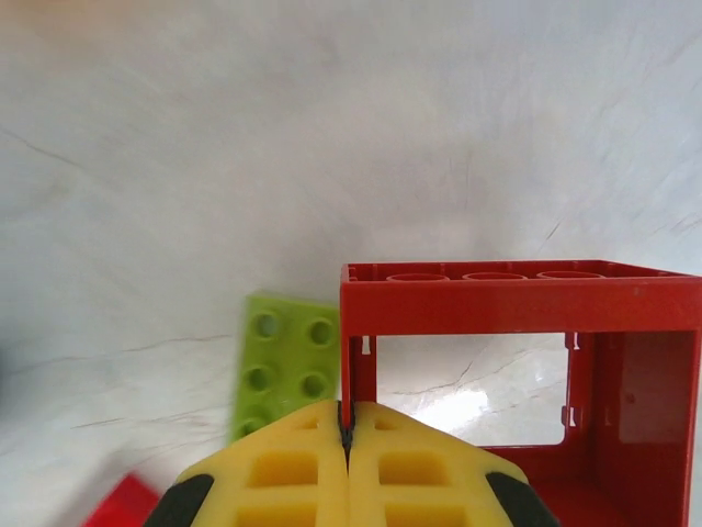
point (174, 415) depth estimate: 14.8 cm
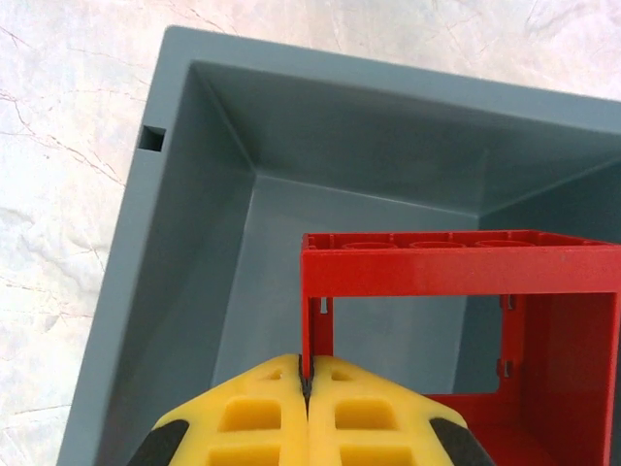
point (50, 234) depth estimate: 22.2 cm
